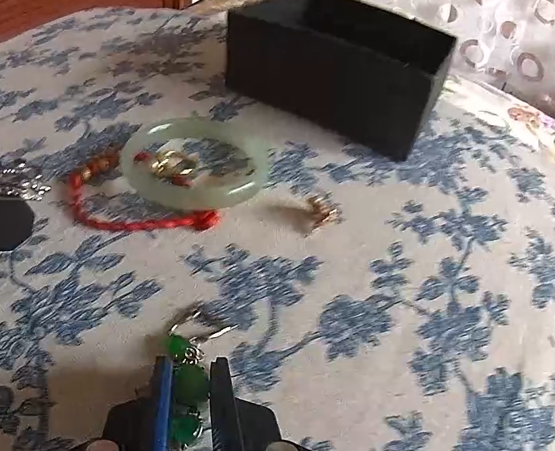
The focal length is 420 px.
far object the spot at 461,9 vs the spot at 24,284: The spot at 461,9
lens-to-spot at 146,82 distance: 10.5 in
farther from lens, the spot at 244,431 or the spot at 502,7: The spot at 502,7
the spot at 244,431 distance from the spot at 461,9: 83.9 in
